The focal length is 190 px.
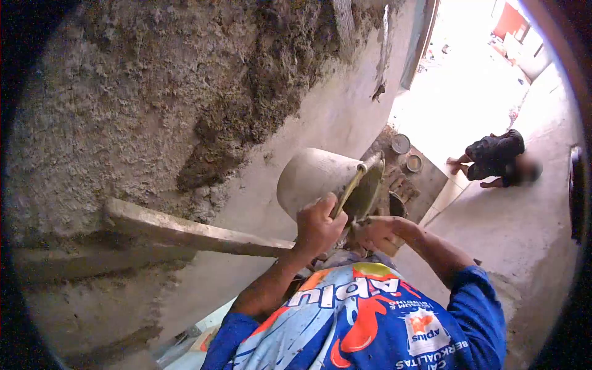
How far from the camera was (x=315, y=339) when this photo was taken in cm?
18.5

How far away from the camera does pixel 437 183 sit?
1.747 m

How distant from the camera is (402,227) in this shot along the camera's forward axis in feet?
1.231

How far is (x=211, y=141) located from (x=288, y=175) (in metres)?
0.200

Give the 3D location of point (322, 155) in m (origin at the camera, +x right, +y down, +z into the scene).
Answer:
(0.066, -0.094, 0.437)

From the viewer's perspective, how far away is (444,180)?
170.9 centimetres

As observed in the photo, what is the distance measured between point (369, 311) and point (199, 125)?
0.445 metres

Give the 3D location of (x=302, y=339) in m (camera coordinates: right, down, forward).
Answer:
(0.011, 0.184, 0.191)

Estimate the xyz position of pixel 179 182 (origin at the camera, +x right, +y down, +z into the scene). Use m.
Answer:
(-0.273, -0.032, 0.391)

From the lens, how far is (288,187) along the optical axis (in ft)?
1.482

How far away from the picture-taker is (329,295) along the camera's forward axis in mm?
298

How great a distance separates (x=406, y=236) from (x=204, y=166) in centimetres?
50.0

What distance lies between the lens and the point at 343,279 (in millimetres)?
349

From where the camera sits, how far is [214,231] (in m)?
0.437

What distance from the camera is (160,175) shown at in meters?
0.327

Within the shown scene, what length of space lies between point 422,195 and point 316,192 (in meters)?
2.105
